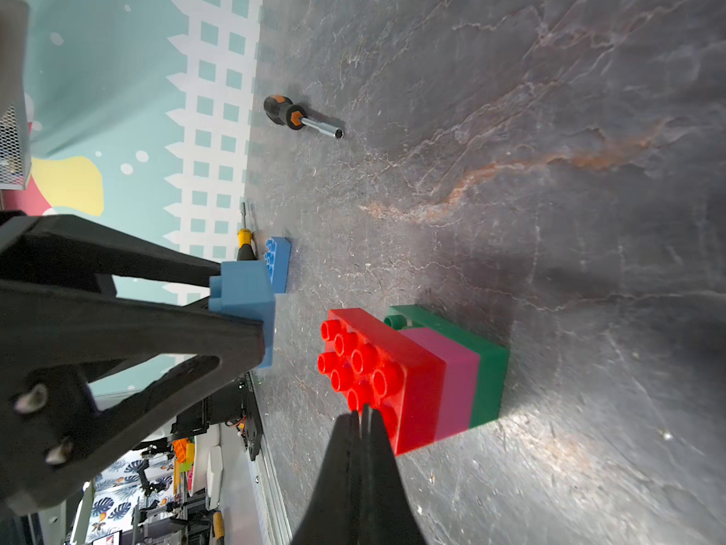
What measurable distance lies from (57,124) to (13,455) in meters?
0.70

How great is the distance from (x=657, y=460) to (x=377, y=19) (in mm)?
280

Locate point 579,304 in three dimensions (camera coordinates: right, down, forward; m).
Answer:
(0.079, 0.011, 0.116)

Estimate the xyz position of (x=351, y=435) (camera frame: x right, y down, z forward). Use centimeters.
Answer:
(-0.3, 4.0, 8.3)

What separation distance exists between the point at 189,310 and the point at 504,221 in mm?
133

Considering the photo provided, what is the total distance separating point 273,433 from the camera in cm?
45.0

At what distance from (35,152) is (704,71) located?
0.84 meters

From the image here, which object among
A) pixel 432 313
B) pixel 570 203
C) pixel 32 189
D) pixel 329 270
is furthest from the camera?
pixel 32 189

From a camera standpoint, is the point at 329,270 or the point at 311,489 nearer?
the point at 329,270

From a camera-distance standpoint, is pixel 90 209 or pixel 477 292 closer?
pixel 477 292

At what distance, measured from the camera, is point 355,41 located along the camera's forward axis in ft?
0.85

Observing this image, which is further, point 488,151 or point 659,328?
point 488,151

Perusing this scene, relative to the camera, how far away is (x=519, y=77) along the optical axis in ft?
0.44

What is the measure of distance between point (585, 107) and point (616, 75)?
0.44 inches

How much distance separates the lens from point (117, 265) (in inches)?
4.74

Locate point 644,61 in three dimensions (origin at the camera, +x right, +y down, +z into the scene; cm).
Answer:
(9.0, -6.3, 10.0)

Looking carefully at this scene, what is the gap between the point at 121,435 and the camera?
0.10 m

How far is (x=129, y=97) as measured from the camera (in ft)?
1.85

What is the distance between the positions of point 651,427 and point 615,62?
0.11 m

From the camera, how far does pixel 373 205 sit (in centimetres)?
23.3

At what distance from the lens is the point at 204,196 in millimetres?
691

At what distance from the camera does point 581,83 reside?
0.378 ft

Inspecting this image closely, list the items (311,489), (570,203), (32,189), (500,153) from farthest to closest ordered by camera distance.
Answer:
(32,189) → (311,489) → (500,153) → (570,203)
